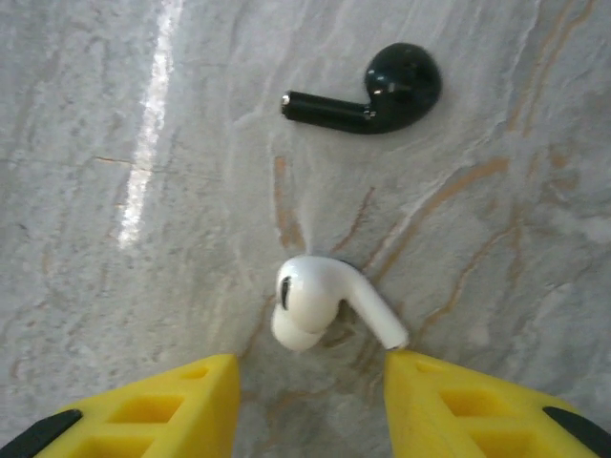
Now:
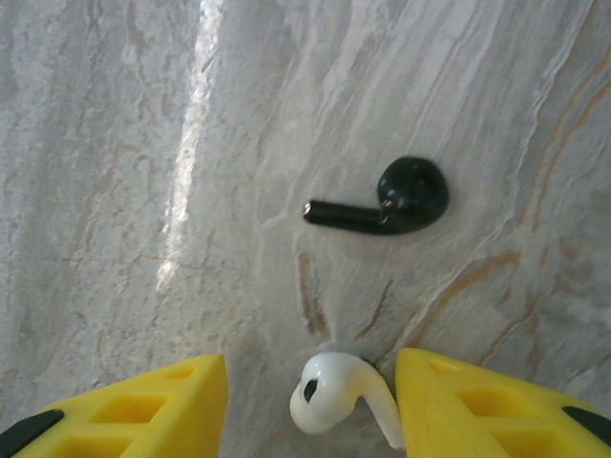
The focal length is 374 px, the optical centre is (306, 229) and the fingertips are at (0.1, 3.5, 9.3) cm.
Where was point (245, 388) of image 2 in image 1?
[210, 307]
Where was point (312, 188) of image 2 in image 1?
[292, 81]
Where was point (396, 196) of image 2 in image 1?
[386, 81]
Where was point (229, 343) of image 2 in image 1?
[194, 257]
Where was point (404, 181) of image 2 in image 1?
[395, 65]
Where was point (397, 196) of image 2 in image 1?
[387, 81]
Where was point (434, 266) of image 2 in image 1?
[419, 172]
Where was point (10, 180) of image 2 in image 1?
out of view
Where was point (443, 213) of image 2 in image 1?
[433, 107]
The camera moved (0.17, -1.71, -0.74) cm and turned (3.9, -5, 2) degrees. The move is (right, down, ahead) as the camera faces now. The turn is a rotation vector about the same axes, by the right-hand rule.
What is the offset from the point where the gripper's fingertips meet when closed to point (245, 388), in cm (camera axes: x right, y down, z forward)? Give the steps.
Match in image 1: (210, 307)
Lens distortion: small
Corrected for the turn = (210, 307) rotated by (-3.9, 5, -2) degrees = (246, 335)
Shift in y = 335 - 388 = -53 px
Pixels from centre = 335 - 229 = 106 px
Depth = (focal length * move down - pixels from centre * move ahead) / shift = (374 * (-1.71) - 106 * (-0.74)) / (-53) = (-639.54 - (-78.44)) / (-53) = -561.1 / (-53) = 10.6 cm
Right of the camera = (x - centre x) * depth / focal length = (245 - 306) * 10.6 / 374 = -1.7 cm
Down from the camera = (y - centre y) * depth / focal length = (388 - 229) * 10.6 / 374 = 4.5 cm
Offset = (right, down, depth) - fingertips = (-1.7, 4.5, 10.6) - (0.1, 3.5, 9.3) = (-1.8, 1.0, 1.3) cm
Between the fingers? maybe
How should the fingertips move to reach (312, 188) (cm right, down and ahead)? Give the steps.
Match in image 1: (292, 81)
Lens distortion: small
Corrected for the turn = (292, 81) rotated by (-3.9, 5, -2) degrees = (320, 110)
Shift in y = 110 - 188 = -78 px
Pixels from centre = 110 - 229 = -119 px
Depth = (focal length * move down - pixels from centre * move ahead) / shift = (374 * (-1.71) - (-119) * (-0.74)) / (-78) = (-639.54 - 88.06) / (-78) = -727.6 / (-78) = 9.3 cm
Right of the camera = (x - centre x) * depth / focal length = (312 - 306) * 9.3 / 374 = 0.1 cm
Down from the camera = (y - centre y) * depth / focal length = (188 - 229) * 9.3 / 374 = -1.0 cm
Offset = (right, down, depth) - fingertips = (0.1, -1.0, 9.3) - (0.1, 3.5, 9.3) = (0.0, -4.5, 0.0) cm
Between the fingers? no
